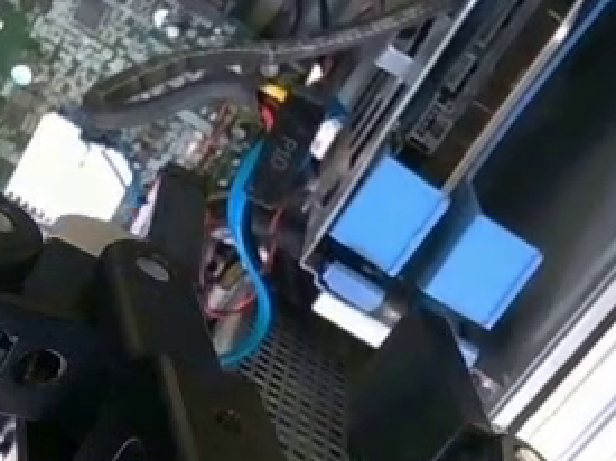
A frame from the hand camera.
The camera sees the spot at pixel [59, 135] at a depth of 37.3 centimeters.
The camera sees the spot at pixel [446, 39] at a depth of 23.0 centimeters.
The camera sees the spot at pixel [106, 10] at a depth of 36.0 centimeters.
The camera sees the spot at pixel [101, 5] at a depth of 36.0 centimeters.
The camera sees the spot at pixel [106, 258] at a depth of 11.3 centimeters.
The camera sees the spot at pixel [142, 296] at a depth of 10.7 centimeters.
